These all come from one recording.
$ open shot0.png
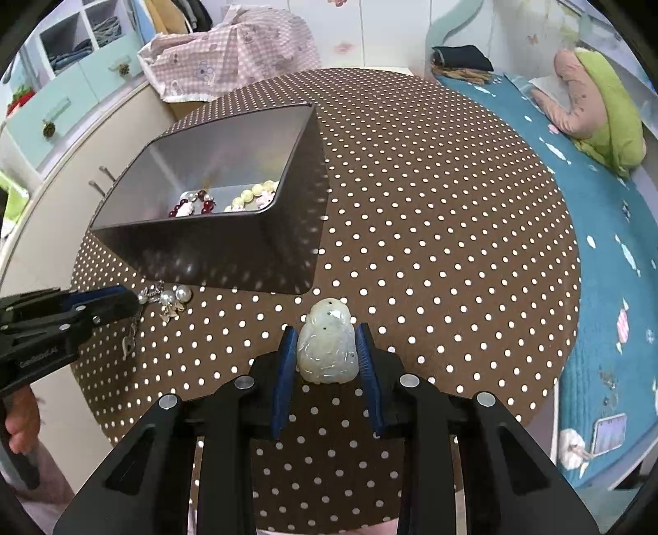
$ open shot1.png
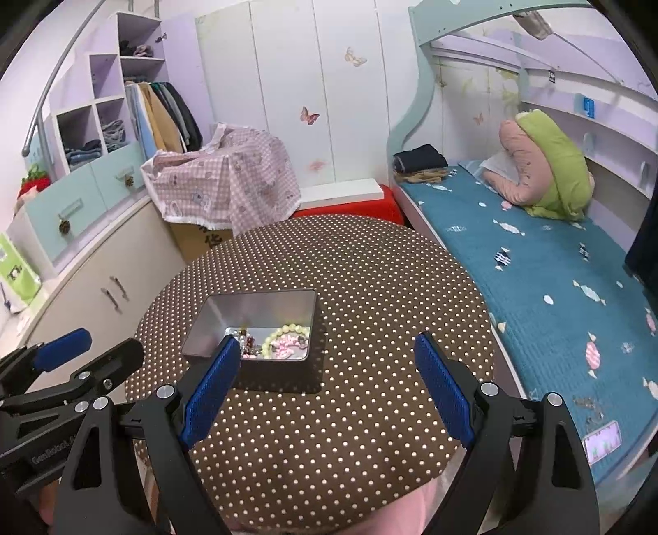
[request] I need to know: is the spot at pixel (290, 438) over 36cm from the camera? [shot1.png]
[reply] No.
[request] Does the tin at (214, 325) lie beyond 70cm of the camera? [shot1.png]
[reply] No.
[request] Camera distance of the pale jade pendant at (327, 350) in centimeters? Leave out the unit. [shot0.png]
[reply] 11.3
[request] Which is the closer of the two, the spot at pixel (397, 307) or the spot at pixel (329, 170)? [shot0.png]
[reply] spot at pixel (397, 307)
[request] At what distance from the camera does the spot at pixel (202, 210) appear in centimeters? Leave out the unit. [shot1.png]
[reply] 98.8
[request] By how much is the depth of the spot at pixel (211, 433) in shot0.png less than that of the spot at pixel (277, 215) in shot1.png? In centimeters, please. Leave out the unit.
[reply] 129.2
